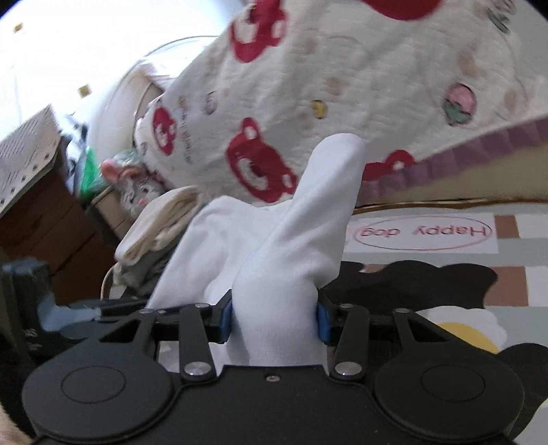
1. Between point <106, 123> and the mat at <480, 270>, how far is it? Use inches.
67.7 in
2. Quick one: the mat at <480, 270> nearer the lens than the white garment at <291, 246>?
Nope
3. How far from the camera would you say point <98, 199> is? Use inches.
37.0 in
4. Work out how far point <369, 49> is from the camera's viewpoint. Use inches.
13.4 in
